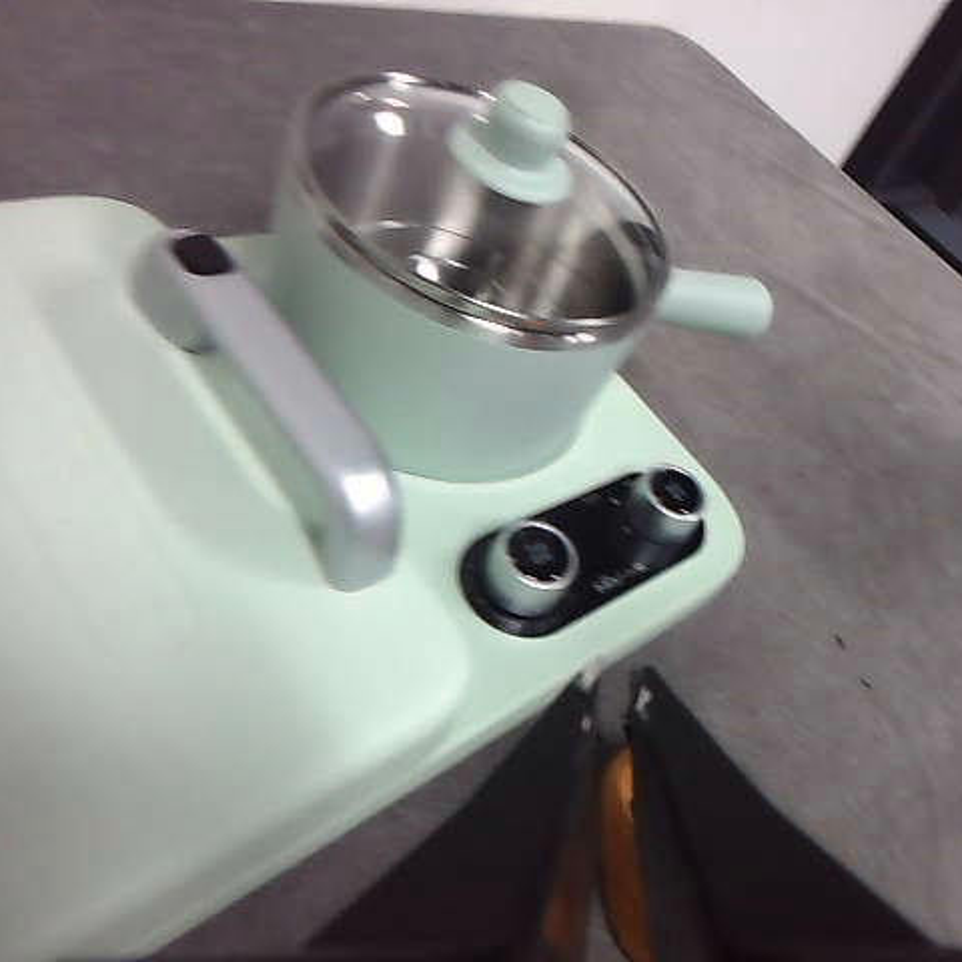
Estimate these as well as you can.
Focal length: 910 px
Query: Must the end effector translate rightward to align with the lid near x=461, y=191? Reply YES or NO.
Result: NO.
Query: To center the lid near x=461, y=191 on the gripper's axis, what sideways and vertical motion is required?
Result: Left 6.1 cm and up 5.3 cm.
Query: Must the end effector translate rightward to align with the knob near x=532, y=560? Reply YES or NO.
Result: NO.
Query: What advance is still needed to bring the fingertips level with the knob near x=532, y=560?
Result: 21.3 cm.
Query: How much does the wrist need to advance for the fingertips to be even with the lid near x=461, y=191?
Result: 26.8 cm.
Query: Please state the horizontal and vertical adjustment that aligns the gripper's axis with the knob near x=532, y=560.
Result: Left 3.4 cm and down 8.0 cm.
